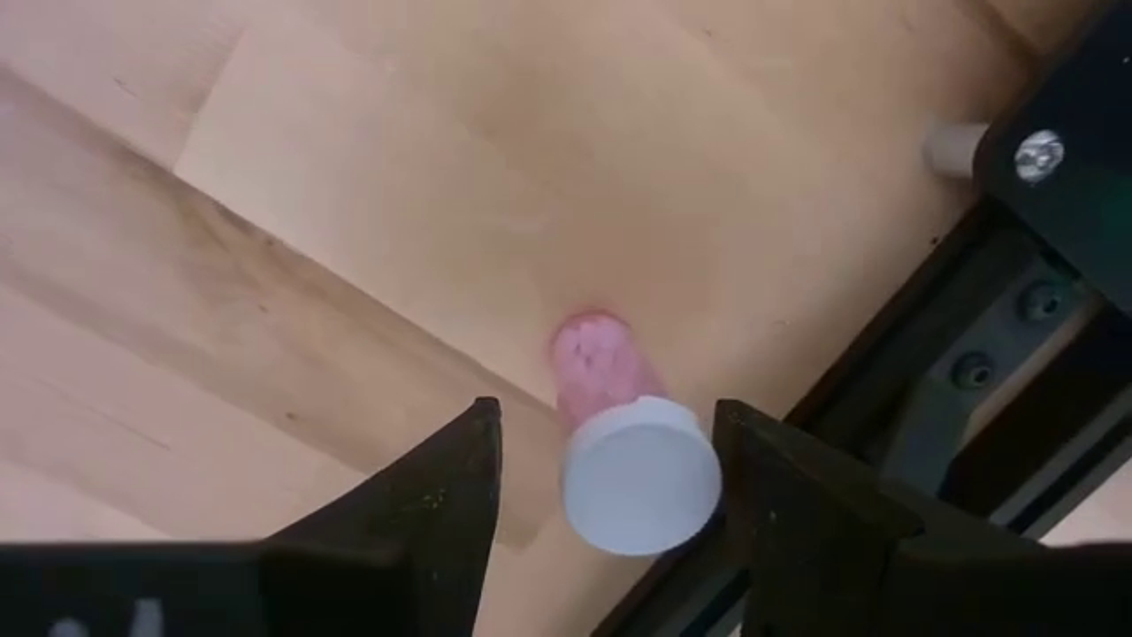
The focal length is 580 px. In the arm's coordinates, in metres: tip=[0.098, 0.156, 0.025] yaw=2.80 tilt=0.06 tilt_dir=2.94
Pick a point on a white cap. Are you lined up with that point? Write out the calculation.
White cap: at (637, 476)
Spot straight below the gripper: (618, 417)
Error right in the picture ≈ 0.000 m
Error up in the picture ≈ 0.002 m
Picture right, in the arm's axes = (cos(yaw), sin(yaw)) = (cos(2.80), sin(2.80)) = (-0.942, 0.335)
Picture up, in the arm's axes = (-sin(yaw), cos(yaw)) = (-0.335, -0.942)
Move = error right × picture right + error up × picture up = 0.000 × (-0.942, 0.335) + 0.002 × (-0.335, -0.942) = (-0.001, -0.002) m
Target = tip + move = (0.098, 0.156) + (-0.001, -0.002) = (0.097, 0.154) m
Distance to move = √((-0.001)² + (-0.002)²) = 0.002 m
Lined up (within 0.02 m)? 0.002 < 0.02, so yes
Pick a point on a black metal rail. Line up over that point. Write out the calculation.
Black metal rail: at (991, 356)
Spot straight below the gripper: (618, 417)
Error right in the picture ≈ 0.088 m
Error up in the picture ≈ 0.003 m
Picture right, in the arm's axes = (cos(yaw), sin(yaw)) = (cos(2.80), sin(2.80)) = (-0.942, 0.335)
Picture up, in the arm's axes = (-sin(yaw), cos(yaw)) = (-0.335, -0.942)
Move = error right × picture right + error up × picture up = 0.088 × (-0.942, 0.335) + 0.003 × (-0.335, -0.942) = (-0.084, 0.027) m
Target = tip + move = (0.098, 0.156) + (-0.084, 0.027) = (0.014, 0.183) m
Distance to move = √((-0.084)² + 0.027²) = 0.088 m
Lined up already (within 0.02 m)? 0.088 ≥ 0.02, so no
